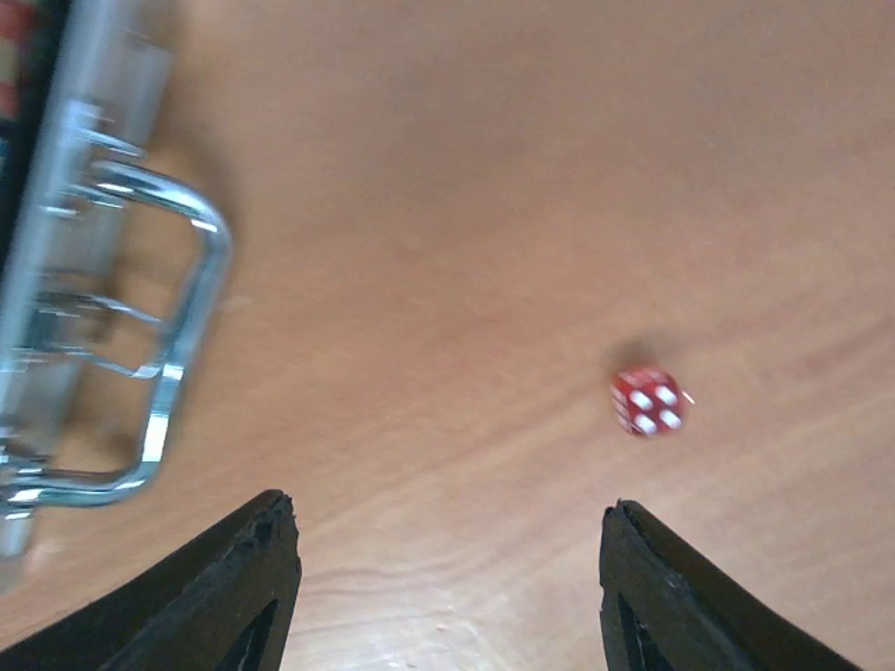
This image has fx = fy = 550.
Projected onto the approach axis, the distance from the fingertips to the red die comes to 5.8 cm.
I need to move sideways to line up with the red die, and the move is 5.4 cm to the right.
